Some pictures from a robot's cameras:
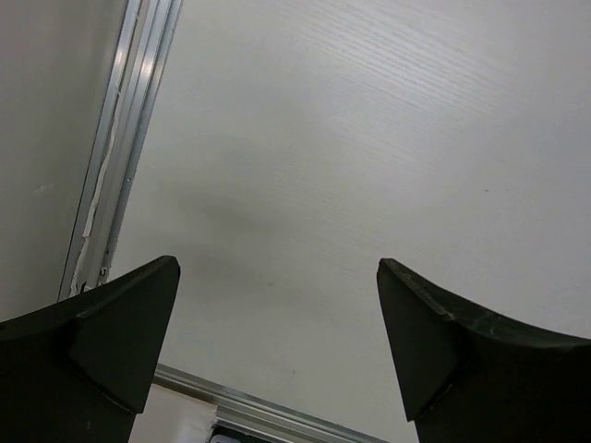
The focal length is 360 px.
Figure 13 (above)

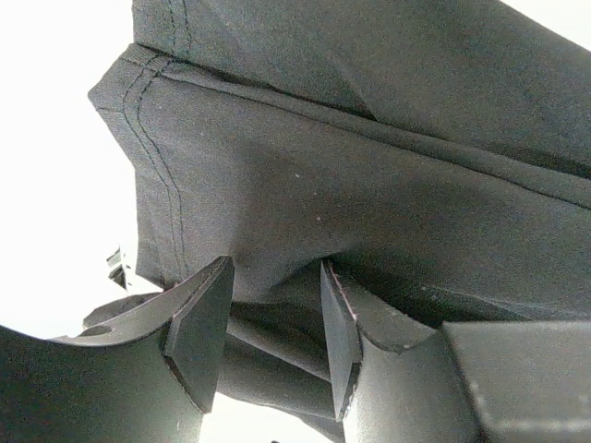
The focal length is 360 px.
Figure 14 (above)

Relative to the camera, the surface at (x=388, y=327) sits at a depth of 7.7 cm.
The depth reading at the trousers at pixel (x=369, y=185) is 11.1 cm.
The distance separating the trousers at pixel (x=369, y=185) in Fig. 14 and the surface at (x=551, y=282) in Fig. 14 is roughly 6.0 cm.
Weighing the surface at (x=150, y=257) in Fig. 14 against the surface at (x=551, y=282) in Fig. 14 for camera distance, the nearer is the surface at (x=551, y=282) in Fig. 14.
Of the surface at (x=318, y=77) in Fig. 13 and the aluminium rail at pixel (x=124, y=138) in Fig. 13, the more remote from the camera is the aluminium rail at pixel (x=124, y=138) in Fig. 13.
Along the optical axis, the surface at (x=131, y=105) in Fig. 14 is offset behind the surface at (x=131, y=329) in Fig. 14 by 4.8 cm.
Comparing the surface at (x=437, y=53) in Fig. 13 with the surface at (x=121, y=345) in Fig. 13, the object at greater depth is the surface at (x=437, y=53) in Fig. 13.
